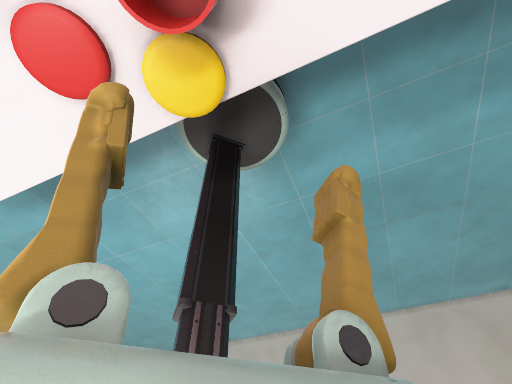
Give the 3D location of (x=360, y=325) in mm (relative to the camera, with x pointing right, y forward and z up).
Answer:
(29, 71, -37)

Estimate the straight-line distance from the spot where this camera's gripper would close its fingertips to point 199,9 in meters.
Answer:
0.137

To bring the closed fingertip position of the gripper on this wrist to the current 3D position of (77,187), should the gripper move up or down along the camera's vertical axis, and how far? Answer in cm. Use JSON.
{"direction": "down", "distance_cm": 2.0}

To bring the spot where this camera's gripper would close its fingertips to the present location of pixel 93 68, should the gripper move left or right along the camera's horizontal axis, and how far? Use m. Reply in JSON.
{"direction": "left", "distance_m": 0.127}

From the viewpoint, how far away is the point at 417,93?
1106 mm

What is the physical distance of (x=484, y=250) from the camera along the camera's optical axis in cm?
189.2

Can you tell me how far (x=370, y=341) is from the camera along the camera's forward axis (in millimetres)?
68

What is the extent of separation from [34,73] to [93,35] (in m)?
0.066

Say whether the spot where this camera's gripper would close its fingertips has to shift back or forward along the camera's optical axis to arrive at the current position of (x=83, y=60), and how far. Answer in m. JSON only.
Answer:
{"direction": "forward", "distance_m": 0.079}

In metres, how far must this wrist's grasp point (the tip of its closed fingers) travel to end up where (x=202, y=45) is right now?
0.127

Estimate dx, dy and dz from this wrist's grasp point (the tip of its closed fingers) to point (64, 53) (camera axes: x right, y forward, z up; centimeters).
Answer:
(-14.6, 7.5, 9.1)

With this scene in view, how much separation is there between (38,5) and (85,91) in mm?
63

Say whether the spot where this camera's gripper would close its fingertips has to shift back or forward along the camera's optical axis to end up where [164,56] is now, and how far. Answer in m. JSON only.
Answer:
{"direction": "forward", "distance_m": 0.078}

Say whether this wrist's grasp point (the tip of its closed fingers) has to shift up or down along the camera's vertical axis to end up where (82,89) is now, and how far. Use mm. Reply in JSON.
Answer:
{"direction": "up", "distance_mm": 70}

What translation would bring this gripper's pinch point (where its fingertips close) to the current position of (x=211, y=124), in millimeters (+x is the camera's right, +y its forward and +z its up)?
(-157, 829, 232)

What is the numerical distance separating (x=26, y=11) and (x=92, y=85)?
60mm

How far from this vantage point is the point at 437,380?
208.1 centimetres

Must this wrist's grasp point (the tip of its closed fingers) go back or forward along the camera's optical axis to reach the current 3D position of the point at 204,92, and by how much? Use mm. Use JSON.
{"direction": "forward", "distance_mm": 98}

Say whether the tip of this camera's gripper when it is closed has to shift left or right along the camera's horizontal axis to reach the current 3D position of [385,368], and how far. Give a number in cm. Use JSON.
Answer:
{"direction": "right", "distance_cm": 4.2}

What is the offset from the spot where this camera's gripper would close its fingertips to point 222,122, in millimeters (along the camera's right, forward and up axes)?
(-115, 825, 238)
